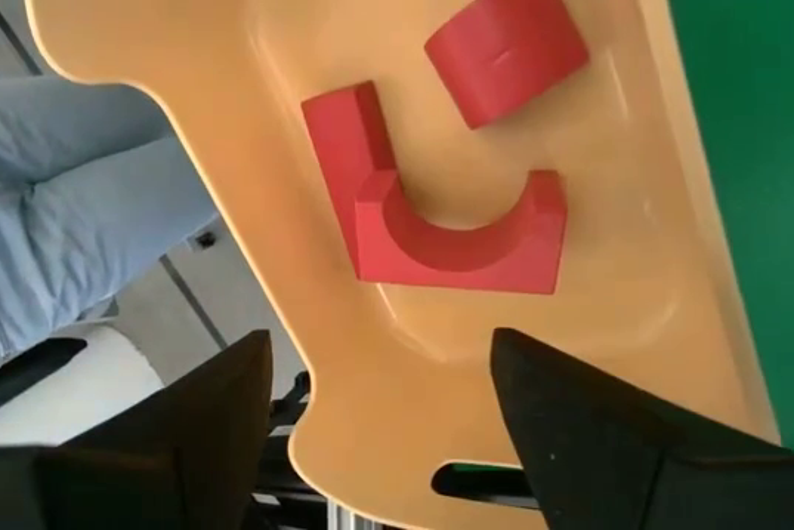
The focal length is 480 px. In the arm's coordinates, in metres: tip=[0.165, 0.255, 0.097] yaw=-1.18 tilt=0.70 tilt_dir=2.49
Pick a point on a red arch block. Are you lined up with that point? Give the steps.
Red arch block: at (462, 270)
Spot straight below the gripper: (518, 186)
Gap right in the image: about -0.004 m
Gap up in the image: about -0.020 m
Image right, in the arm's axes = (cos(yaw), sin(yaw)) = (cos(-1.18), sin(-1.18)) = (0.381, -0.925)
Image up, in the arm's axes = (-sin(yaw), cos(yaw)) = (0.925, 0.381)
Move = gap right * image right + gap up * image up = -0.004 * (0.381, -0.925) + (-0.020) * (0.925, 0.381) = (-0.020, -0.004) m
Target = tip + move = (0.165, 0.255) + (-0.020, -0.004) = (0.145, 0.251) m
Distance to move = sqrt((-0.020)^2 + (-0.004)^2) = 0.02040 m
Lined up (within 0.02 m)? 0.02040 >= 0.02, so no
